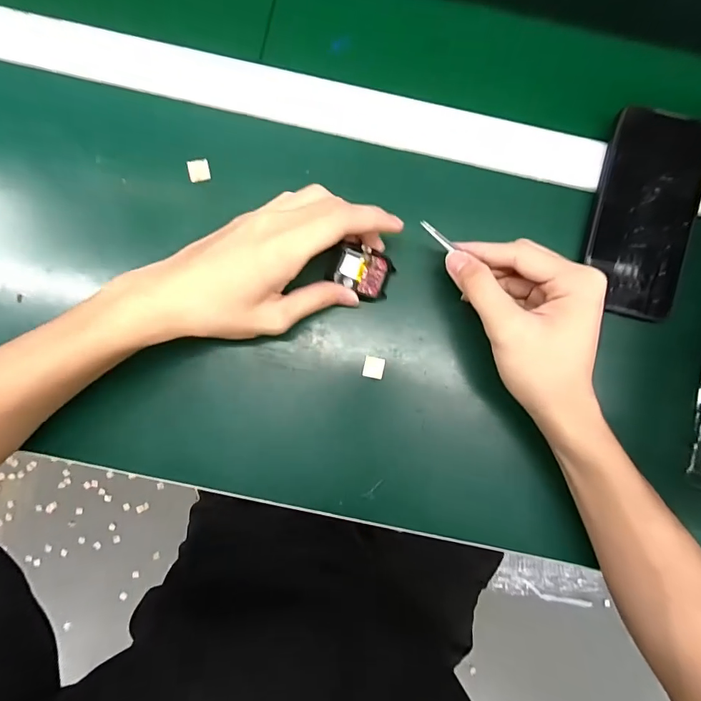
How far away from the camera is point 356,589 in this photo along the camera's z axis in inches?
19.17

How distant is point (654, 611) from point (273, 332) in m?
0.324

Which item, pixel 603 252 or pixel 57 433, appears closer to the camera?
pixel 57 433

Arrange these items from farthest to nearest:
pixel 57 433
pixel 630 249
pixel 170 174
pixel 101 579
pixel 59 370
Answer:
pixel 101 579 > pixel 170 174 > pixel 630 249 > pixel 57 433 > pixel 59 370

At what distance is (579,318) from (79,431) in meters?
0.363

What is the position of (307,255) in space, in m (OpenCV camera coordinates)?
(-0.026, -0.060, 0.258)

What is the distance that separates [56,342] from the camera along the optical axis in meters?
0.263

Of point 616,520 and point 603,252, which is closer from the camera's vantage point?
point 616,520

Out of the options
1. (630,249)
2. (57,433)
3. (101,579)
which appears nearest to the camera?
(57,433)

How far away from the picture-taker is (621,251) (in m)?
0.427

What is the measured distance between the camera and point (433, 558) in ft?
1.621

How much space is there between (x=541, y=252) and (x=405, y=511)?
23.5 centimetres

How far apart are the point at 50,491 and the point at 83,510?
0.097m

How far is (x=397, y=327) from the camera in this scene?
326 millimetres

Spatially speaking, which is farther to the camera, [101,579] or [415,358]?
[101,579]

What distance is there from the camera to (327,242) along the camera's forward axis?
0.258 metres

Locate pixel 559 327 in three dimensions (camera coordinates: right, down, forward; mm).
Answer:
(131, -15, 252)

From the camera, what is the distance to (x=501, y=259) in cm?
27.5

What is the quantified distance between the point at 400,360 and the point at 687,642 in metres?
0.265

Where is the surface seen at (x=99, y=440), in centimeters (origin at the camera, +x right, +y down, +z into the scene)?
(-19.3, 7.0, 32.1)

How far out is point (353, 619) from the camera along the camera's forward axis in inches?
18.68

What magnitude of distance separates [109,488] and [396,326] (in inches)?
41.30

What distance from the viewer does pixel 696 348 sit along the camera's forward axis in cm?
32.9
